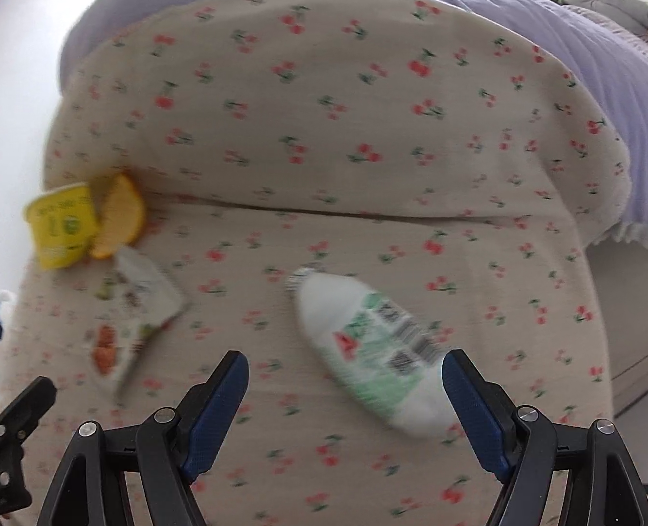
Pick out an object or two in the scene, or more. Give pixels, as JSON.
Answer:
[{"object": "cup", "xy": [62, 225]}, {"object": "purple bedspread", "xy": [561, 32]}]

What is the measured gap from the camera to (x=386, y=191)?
7.21 inches

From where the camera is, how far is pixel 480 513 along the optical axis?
108 mm

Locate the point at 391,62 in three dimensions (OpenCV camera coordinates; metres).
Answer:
(0.035, -0.113, 0.137)

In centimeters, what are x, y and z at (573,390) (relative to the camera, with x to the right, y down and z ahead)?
(16.1, 8.3, 13.0)

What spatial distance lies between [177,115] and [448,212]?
0.187 metres

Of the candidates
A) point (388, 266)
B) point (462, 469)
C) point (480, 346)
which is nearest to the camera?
point (462, 469)

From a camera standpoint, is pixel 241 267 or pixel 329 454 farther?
pixel 241 267

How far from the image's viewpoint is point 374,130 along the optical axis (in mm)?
159

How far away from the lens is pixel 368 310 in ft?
0.491

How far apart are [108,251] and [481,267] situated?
286 mm

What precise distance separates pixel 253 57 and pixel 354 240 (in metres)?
0.131

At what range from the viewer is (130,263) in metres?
0.196

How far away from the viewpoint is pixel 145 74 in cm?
13.4

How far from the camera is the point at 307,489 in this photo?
12.9 centimetres

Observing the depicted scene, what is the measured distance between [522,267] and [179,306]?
0.243m

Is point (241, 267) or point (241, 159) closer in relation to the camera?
point (241, 159)

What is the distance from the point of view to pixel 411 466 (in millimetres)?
130
